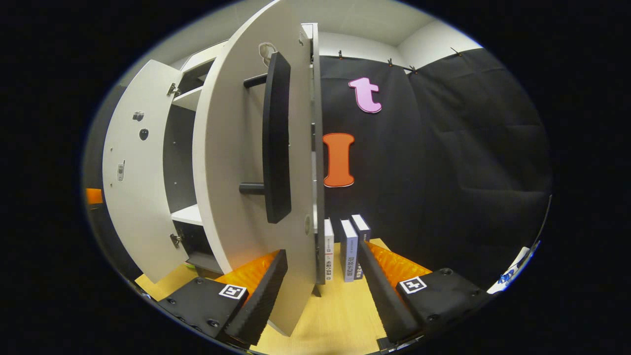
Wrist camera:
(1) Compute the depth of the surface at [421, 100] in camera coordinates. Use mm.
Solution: 694
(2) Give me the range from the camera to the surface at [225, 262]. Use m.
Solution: 0.091
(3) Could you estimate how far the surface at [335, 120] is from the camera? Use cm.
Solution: 74.2
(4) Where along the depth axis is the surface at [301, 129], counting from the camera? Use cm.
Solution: 23.8
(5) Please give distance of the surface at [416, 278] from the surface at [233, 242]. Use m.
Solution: 0.131
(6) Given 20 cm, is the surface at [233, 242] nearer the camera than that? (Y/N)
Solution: Y
